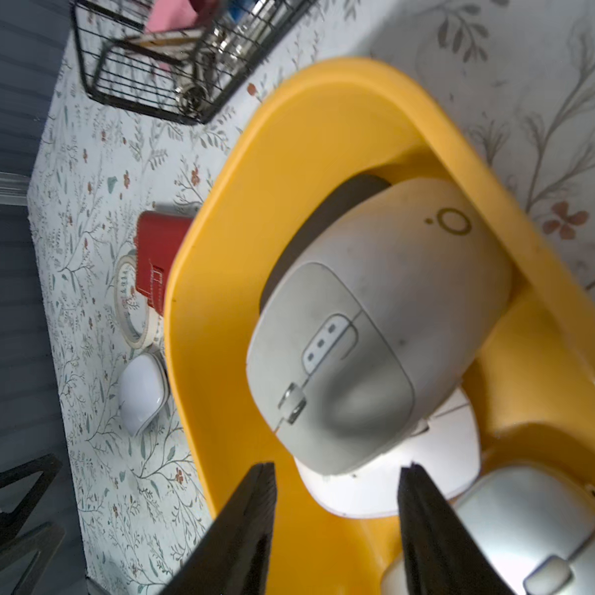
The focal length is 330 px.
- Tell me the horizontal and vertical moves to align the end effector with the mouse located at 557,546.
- right 6.4 centimetres, then down 1.9 centimetres
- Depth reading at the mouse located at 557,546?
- about 9.8 centimetres
